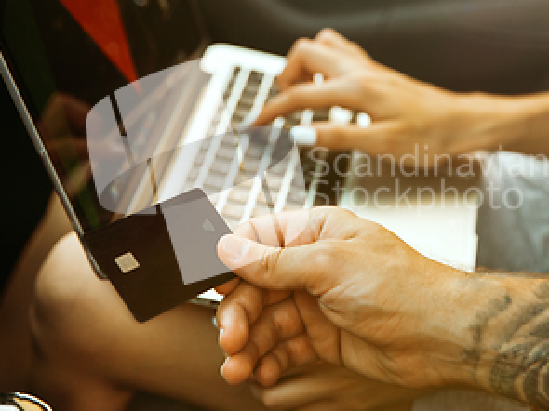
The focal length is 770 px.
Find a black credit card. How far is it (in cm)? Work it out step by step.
Pixel: (162, 253)
Edges: (107, 276), (227, 227)
Apparent size = √((227 − 107)² + (276 − 227)²) = 130 px
Real size ≈ 7.5 cm
Depth = focal length × real size / apparent size = 770 × 7.5 / 130 = 44.4 cm
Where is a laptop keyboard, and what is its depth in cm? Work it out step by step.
Pixel: (255, 159)
Edges: (237, 67), (267, 211)
Apparent size = √((267 − 237)² + (211 − 67)²) = 147 px
Real size ≈ 9.8 cm
Depth = focal length × real size / apparent size = 770 × 9.8 / 147 = 51.3 cm
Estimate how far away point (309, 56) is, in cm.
60.1
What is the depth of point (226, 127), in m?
0.547
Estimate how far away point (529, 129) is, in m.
0.597
